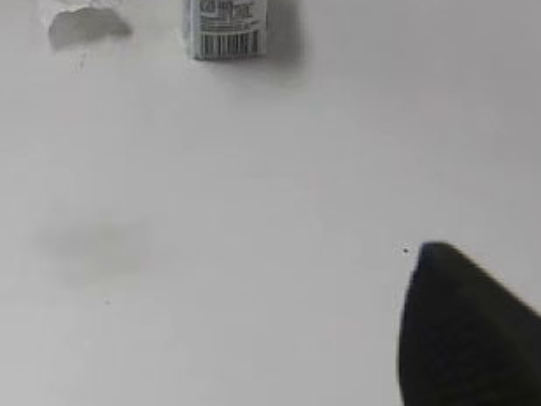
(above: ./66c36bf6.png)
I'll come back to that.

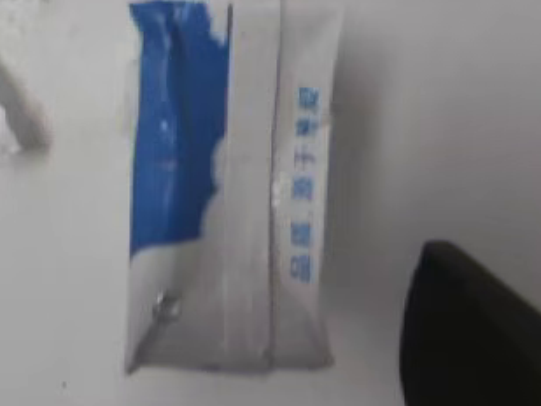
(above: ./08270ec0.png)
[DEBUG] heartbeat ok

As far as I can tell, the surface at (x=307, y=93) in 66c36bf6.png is 445 mm from the camera.
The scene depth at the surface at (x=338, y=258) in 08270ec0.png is 252 mm.
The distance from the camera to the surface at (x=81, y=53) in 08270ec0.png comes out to 237 mm.
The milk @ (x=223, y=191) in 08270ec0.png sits 143 mm from the camera.
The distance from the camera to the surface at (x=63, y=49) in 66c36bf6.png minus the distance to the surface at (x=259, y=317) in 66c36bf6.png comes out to 80 mm.
